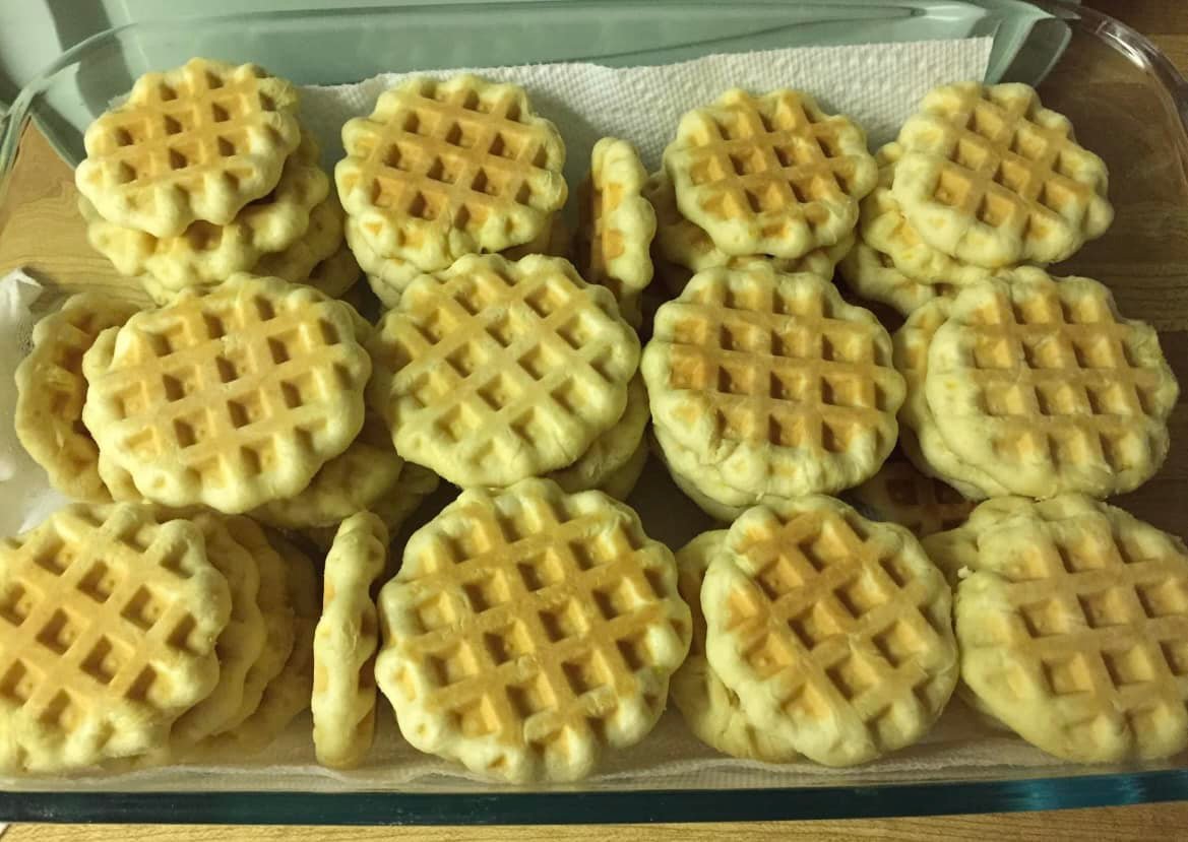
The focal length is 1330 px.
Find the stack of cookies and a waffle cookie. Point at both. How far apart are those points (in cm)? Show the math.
Stack of cookies: at (210, 184), depth ~ 35.7 cm
Waffle cookie: at (529, 632), depth ~ 31.9 cm
Difference in the image plane ~ 14.4 cm
Depth difference = 35.7 - 31.9 = 3.8 cm
Total distance = sqrt(difference in the image plane**2 + depth difference**2) = sqrt(14.4**2 + 3.8**2) = 14.9 cm
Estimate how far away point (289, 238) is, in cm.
36.7
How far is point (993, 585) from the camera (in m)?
0.328
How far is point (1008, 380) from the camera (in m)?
0.351
